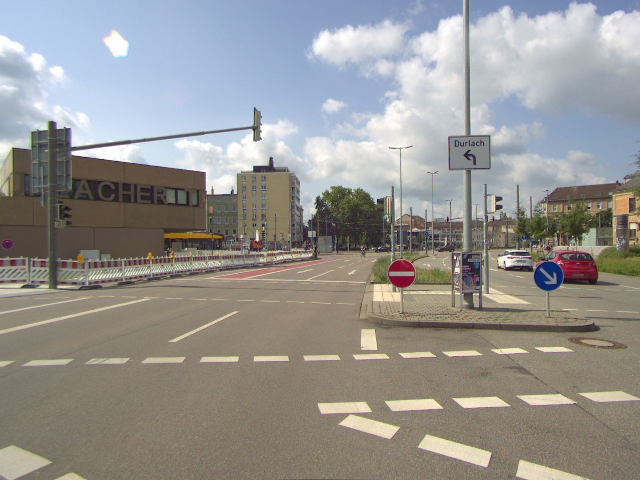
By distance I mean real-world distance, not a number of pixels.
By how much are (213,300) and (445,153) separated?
6750 mm

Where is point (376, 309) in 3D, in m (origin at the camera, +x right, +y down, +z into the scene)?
(1.21, 1.43, 8.40)

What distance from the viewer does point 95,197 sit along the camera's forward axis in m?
27.9

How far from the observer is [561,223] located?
31.9m

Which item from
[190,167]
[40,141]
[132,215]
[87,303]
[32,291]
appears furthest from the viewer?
[190,167]

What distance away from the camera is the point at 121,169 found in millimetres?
29015

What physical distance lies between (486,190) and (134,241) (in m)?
25.6

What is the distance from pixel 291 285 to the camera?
14.5 metres

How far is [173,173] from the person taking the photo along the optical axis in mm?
31660

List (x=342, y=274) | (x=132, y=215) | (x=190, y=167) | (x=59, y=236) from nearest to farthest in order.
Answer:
1. (x=342, y=274)
2. (x=59, y=236)
3. (x=132, y=215)
4. (x=190, y=167)

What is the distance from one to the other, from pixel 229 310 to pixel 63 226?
23252 mm

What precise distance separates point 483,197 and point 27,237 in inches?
1060

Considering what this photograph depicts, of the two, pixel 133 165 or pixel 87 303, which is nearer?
pixel 87 303

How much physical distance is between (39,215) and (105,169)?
5.12m

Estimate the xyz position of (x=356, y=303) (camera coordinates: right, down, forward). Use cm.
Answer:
(94, 157, 1018)

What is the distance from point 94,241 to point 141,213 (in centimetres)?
379

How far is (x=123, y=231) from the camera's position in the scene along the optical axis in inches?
1140

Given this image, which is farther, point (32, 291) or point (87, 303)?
point (32, 291)

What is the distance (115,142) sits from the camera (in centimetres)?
1487

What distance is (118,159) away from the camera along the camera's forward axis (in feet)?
94.7

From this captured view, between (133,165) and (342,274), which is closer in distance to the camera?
(342,274)

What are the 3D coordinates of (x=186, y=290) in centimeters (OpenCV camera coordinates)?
(-427, 155, 1261)

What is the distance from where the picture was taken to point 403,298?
34.4 ft
